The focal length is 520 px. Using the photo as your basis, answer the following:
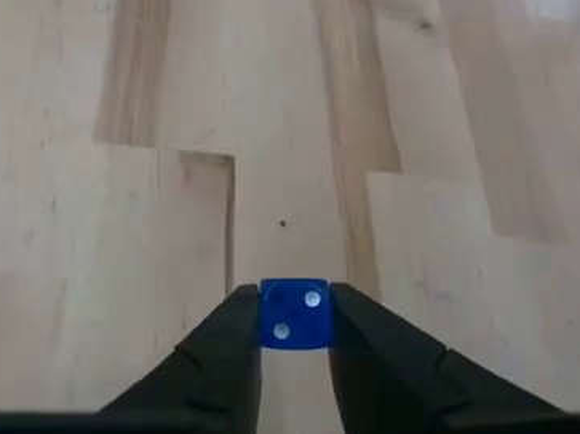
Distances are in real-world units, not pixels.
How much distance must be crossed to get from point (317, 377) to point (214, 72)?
4.07 inches

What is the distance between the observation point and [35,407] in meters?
0.116

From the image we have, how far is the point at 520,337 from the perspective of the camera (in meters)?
0.161

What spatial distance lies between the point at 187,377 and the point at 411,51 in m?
0.174

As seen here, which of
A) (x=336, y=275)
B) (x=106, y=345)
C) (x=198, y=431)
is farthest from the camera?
(x=336, y=275)

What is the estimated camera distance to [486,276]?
0.168 metres

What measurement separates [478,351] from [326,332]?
0.077 meters

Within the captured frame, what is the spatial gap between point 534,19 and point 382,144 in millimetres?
113

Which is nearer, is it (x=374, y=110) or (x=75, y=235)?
(x=75, y=235)

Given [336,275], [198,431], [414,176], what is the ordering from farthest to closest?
[414,176] > [336,275] > [198,431]

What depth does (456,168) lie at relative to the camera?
0.604 feet

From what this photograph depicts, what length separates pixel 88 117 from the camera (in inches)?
6.02

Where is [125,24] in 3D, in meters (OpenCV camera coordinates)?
(-0.056, -0.066, 0.172)

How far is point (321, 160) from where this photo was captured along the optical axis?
0.557ft

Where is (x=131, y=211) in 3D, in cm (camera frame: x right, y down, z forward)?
(-4.5, -0.2, 14.4)

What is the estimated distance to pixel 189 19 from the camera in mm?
181

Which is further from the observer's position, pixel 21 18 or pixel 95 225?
pixel 21 18

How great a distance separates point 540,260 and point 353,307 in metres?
0.109

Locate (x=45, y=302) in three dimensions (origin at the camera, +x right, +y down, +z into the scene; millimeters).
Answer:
(-62, 22, 127)

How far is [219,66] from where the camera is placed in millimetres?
175

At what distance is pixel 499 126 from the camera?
199 millimetres

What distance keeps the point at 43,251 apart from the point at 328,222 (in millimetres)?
82

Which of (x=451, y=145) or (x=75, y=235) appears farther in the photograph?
(x=451, y=145)
